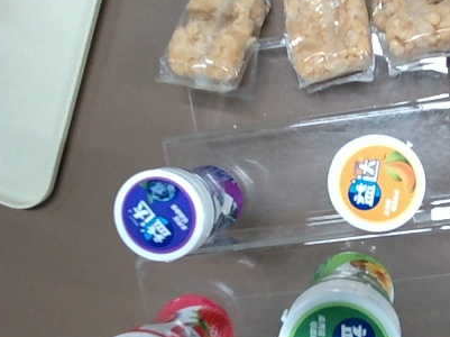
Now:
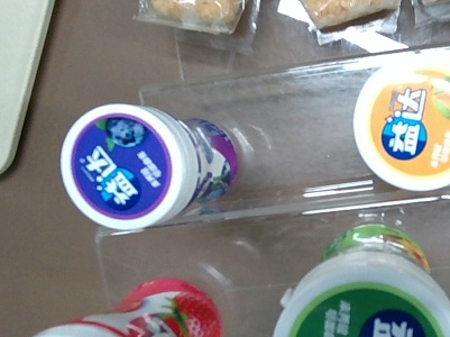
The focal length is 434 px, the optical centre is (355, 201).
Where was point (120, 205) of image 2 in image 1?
[158, 243]
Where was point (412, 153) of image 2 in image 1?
[370, 205]
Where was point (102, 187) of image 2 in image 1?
[145, 230]
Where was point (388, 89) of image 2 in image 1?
[353, 159]
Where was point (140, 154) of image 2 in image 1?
[173, 206]
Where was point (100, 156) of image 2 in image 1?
[143, 208]
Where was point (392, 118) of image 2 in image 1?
[355, 180]
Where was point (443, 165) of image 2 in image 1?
[393, 213]
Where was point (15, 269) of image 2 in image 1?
[54, 281]
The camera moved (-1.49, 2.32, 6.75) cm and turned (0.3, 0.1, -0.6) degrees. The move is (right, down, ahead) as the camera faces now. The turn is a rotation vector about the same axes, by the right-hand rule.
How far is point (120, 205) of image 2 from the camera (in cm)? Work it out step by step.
Match in image 1: (158, 243)
Lens distortion: small
Without the rotation = (158, 243) rotated by (-0.3, -0.1, 0.6) degrees = (157, 243)
Disparity in y = 243 - 205 = 38 px
Pixels from centre = 243 - 201 = 42 px
Depth = (focal length × move down - pixels from centre × move ahead) / disparity = (434 × 2.32 - 42 × 6.75) / 38 = (1006.88 - 283.5) / 38 = 723.38 / 38 = 19.0 cm
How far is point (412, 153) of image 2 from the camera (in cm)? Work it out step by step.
Match in image 1: (370, 205)
Lens distortion: small
Without the rotation = (370, 205) rotated by (-0.3, -0.1, 0.6) degrees = (369, 207)
Disparity in y = 207 - 153 = 54 px
Pixels from centre = 207 - 201 = 6 px
Depth = (focal length × move down - pixels from centre × move ahead) / disparity = (434 × 2.32 - 6 × 6.75) / 54 = (1006.88 - 40.5) / 54 = 966.38 / 54 = 17.9 cm
